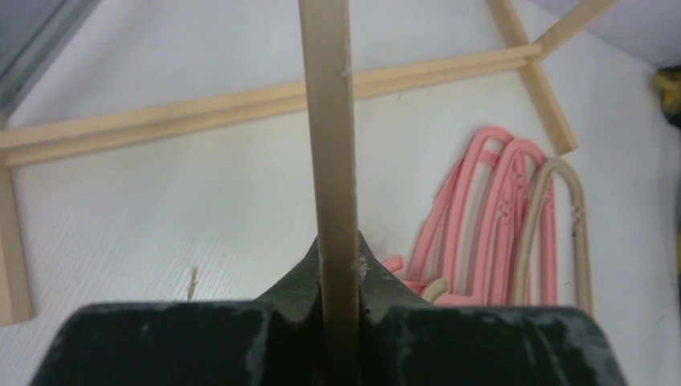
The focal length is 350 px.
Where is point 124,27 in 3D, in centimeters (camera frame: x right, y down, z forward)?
(-23.0, -17.3, 35.7)

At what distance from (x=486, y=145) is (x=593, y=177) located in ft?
0.54

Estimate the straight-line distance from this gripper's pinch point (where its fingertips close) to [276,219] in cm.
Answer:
20.5

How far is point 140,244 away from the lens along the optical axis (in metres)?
0.31

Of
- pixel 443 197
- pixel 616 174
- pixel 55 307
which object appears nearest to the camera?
pixel 55 307

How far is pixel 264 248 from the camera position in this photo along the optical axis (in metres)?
0.33

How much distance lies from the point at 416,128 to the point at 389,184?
3.14 inches

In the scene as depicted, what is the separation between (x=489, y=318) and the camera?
3.4 centimetres

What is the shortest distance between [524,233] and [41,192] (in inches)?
18.74

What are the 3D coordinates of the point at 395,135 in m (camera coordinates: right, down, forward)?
(0.057, -0.067, 0.399)

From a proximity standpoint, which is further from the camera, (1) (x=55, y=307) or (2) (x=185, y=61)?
(2) (x=185, y=61)

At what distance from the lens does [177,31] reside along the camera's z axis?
14.54 inches

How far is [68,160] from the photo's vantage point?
12.27 inches

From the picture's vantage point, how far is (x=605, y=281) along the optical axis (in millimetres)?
418

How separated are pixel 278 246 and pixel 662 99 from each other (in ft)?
2.00

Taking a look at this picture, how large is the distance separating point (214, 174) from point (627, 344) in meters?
0.50

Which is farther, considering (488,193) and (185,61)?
(488,193)

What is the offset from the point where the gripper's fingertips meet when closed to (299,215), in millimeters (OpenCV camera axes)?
(-45, 2, 200)

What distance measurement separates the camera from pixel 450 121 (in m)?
0.42

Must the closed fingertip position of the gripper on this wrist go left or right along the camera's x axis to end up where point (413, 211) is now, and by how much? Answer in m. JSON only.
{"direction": "right", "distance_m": 0.076}

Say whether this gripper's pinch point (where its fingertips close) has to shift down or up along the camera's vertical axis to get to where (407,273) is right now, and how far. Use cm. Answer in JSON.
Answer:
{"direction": "down", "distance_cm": 6.3}

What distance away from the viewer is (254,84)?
0.37m

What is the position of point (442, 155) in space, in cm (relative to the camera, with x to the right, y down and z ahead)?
(11.3, -4.5, 40.7)

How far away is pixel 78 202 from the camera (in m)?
0.30

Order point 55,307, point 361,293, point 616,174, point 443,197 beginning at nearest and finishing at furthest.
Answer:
point 361,293 < point 55,307 < point 443,197 < point 616,174

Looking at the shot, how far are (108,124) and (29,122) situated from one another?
95 millimetres

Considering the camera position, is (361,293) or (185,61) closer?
(361,293)
